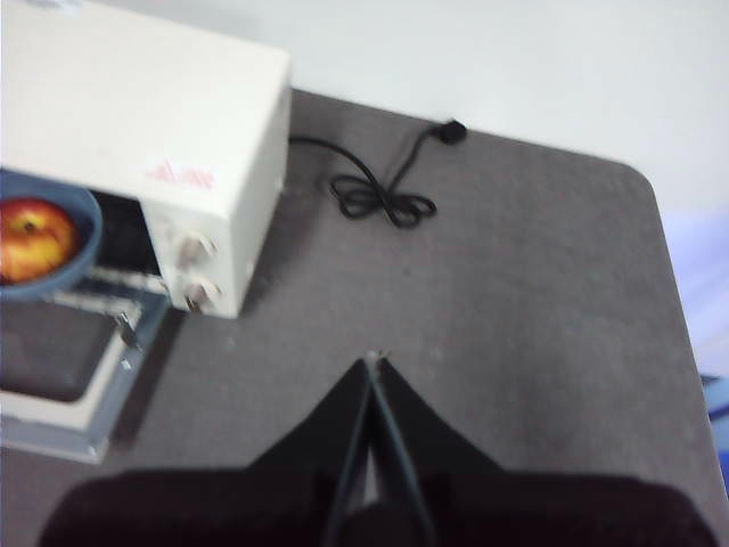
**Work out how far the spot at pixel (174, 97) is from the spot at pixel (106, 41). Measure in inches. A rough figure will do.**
3

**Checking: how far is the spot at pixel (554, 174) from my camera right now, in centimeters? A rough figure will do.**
77

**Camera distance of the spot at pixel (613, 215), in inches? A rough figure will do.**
29

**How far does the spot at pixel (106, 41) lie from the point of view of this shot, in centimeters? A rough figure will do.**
44

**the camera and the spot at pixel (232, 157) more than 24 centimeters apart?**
yes

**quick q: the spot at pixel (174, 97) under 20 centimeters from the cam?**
no

